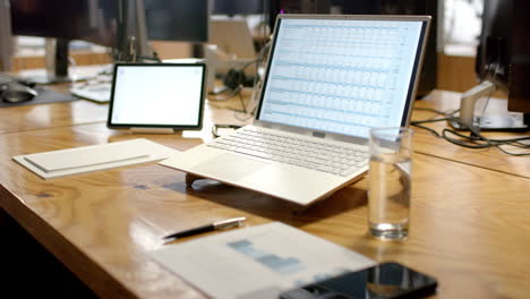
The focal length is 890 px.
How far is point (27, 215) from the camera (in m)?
1.40
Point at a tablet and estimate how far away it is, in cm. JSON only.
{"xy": [157, 95], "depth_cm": 189.8}
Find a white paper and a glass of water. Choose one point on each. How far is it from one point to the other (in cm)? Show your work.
White paper: pixel (94, 157), depth ≈ 164.5 cm
Glass of water: pixel (390, 182), depth ≈ 126.7 cm
Gap in the image plane ≈ 49.3 cm
Depth gap = 164.5 - 126.7 = 37.8 cm
Total distance = sqrt(gap in the image plane^2 + depth gap^2) = sqrt(49.3^2 + 37.8^2) = 62.1 cm
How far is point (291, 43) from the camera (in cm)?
164.1
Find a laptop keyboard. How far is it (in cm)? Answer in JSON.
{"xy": [296, 151], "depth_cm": 151.0}
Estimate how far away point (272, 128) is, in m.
1.63
